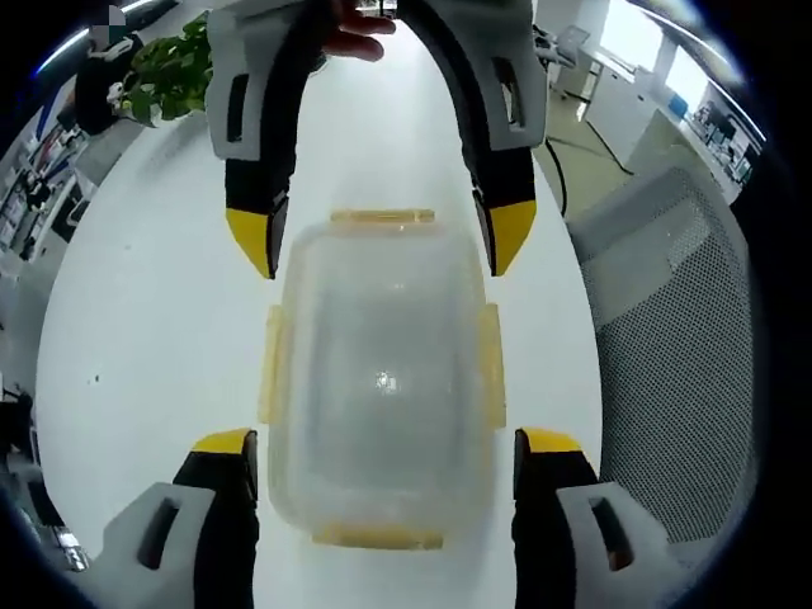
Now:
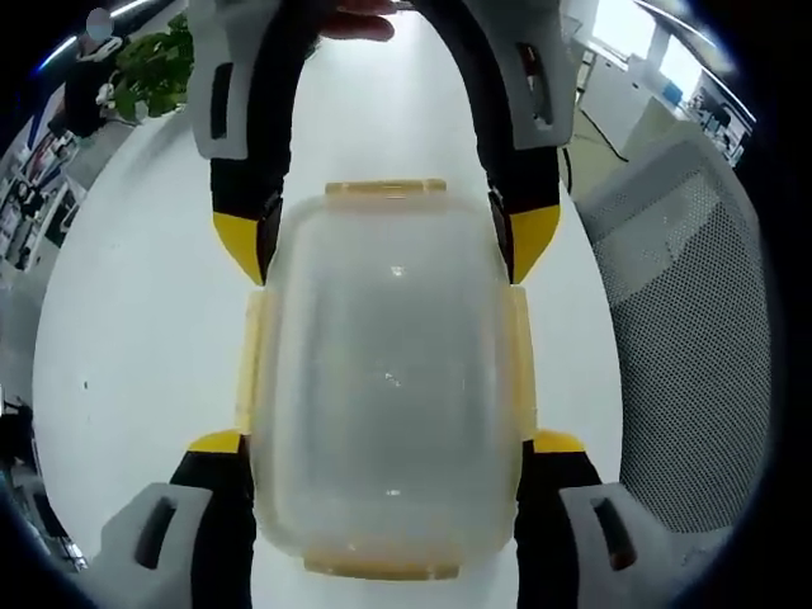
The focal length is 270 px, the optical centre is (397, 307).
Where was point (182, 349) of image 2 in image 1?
[196, 349]
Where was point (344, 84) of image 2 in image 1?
[353, 98]
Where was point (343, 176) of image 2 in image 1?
[350, 195]
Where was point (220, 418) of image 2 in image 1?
[232, 413]
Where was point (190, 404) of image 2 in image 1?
[204, 400]
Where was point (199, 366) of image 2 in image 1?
[214, 365]
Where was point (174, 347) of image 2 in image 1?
[189, 347]
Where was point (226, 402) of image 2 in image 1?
[239, 400]
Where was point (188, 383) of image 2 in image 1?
[202, 381]
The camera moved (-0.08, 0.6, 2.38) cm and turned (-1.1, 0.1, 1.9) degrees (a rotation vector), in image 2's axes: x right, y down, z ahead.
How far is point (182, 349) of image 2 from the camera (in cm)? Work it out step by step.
In image 1: (196, 349)
Lens distortion: too large to triangulate
Estimated depth ≈ 17.9 cm
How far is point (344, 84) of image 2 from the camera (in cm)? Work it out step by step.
In image 1: (353, 98)
Lens distortion: too large to triangulate
Estimated depth ≈ 32.1 cm
